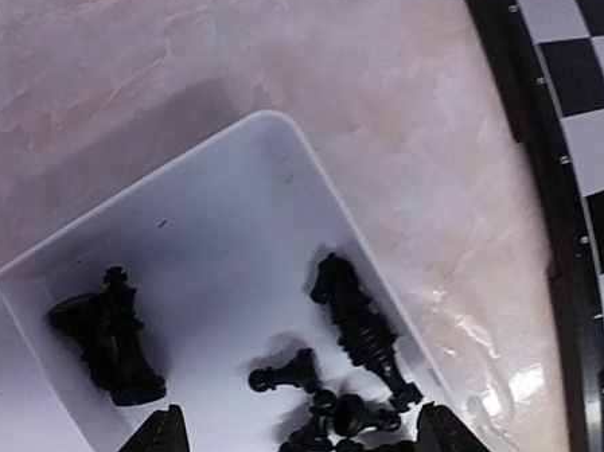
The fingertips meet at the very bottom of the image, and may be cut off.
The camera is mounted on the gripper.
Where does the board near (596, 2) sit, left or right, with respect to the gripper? right
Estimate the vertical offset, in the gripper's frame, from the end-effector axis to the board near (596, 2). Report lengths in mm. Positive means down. -91
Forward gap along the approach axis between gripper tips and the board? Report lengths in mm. 130
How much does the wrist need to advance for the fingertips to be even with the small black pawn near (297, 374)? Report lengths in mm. 47
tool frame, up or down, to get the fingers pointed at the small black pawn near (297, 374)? down
